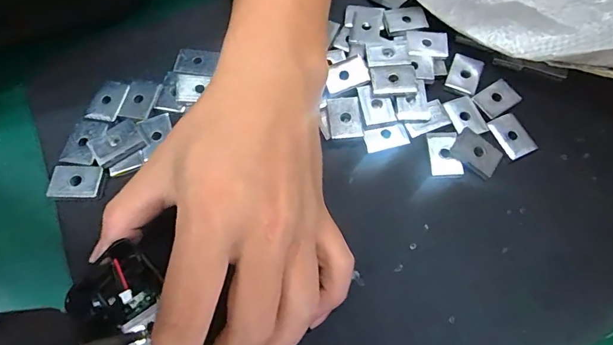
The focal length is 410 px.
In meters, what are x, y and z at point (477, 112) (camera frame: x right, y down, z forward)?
(0.109, -0.038, 0.256)

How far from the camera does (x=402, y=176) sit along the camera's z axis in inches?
9.63

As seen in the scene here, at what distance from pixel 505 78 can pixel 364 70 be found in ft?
0.321

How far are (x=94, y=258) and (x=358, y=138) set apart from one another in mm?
153

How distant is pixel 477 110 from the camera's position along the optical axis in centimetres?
25.7

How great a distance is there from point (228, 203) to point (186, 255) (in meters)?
0.025

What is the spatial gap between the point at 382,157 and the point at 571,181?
11.4cm

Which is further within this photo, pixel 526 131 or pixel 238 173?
pixel 526 131

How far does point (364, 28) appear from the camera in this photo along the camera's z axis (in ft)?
0.908

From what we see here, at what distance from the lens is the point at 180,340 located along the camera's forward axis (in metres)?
0.161

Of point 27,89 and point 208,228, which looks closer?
point 208,228

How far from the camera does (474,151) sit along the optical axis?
0.241 meters

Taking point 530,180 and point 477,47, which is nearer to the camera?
point 530,180

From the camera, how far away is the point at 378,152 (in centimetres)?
24.8

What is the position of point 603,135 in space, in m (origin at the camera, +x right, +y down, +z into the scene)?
(0.190, -0.024, 0.253)

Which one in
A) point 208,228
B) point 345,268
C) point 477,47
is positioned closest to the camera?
point 208,228

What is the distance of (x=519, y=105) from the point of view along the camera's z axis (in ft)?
0.839

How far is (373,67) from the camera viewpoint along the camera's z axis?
256 mm

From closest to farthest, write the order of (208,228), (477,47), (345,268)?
(208,228)
(345,268)
(477,47)

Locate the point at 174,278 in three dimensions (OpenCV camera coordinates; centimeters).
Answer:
(-5.1, 4.1, 16.7)

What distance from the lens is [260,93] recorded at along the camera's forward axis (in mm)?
195

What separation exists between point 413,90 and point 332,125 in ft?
0.186

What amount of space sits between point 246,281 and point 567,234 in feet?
0.592
